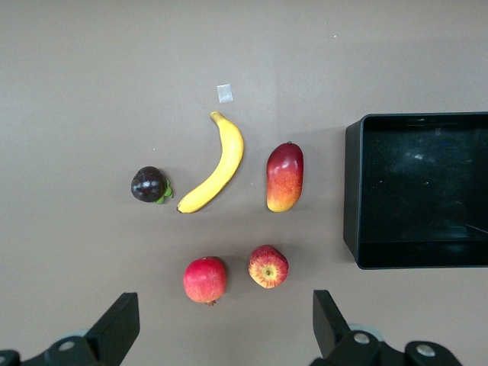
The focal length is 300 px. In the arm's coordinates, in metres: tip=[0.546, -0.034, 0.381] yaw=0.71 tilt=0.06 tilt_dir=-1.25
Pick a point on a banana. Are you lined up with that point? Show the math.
Banana: pixel (203, 194)
Where the gripper would land: (245, 189)
Gap right in the picture ≈ -0.072 m
Gap up in the picture ≈ 0.000 m
Picture right, in the arm's axes = (cos(yaw), sin(yaw)) = (cos(0.71), sin(0.71)) = (0.758, 0.652)
Picture up, in the arm's axes = (-sin(yaw), cos(yaw)) = (-0.652, 0.758)
Move = gap right · picture right + gap up · picture up = -0.072 · (0.758, 0.652) + 0.000 · (-0.652, 0.758) = (-0.055, -0.047) m
New position = tip + move = (0.546, -0.034) + (-0.055, -0.047) = (0.491, -0.081) m
Distance to move = √((-0.055)² + (-0.047)²) = 0.072 m
Lined up (within 0.02 m)? 0.072 ≥ 0.02, so no
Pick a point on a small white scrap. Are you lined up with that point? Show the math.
Small white scrap: pixel (224, 91)
Where the gripper would land: (245, 189)
Gap right in the picture ≈ -0.034 m
Gap up in the picture ≈ 0.178 m
Picture right, in the arm's axes = (cos(yaw), sin(yaw)) = (cos(0.71), sin(0.71)) = (0.758, 0.652)
Picture up, in the arm's axes = (-sin(yaw), cos(yaw)) = (-0.652, 0.758)
Move = gap right · picture right + gap up · picture up = -0.034 · (0.758, 0.652) + 0.178 · (-0.652, 0.758) = (-0.142, 0.113) m
New position = tip + move = (0.546, -0.034) + (-0.142, 0.113) = (0.404, 0.079) m
Distance to move = √((-0.142)² + 0.113²) = 0.181 m
Lined up (within 0.02 m)? 0.181 ≥ 0.02, so no
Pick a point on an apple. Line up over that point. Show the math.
Apple: pixel (268, 264)
Where the gripper would land: (245, 189)
Gap right in the picture ≈ 0.038 m
Gap up in the picture ≈ -0.120 m
Picture right, in the arm's axes = (cos(yaw), sin(yaw)) = (cos(0.71), sin(0.71)) = (0.758, 0.652)
Picture up, in the arm's axes = (-sin(yaw), cos(yaw)) = (-0.652, 0.758)
Move = gap right · picture right + gap up · picture up = 0.038 · (0.758, 0.652) + (-0.120) · (-0.652, 0.758) = (0.107, -0.066) m
New position = tip + move = (0.546, -0.034) + (0.107, -0.066) = (0.653, -0.100) m
Distance to move = √(0.107² + (-0.066)²) = 0.126 m
Lined up already (within 0.02 m)? 0.126 ≥ 0.02, so no
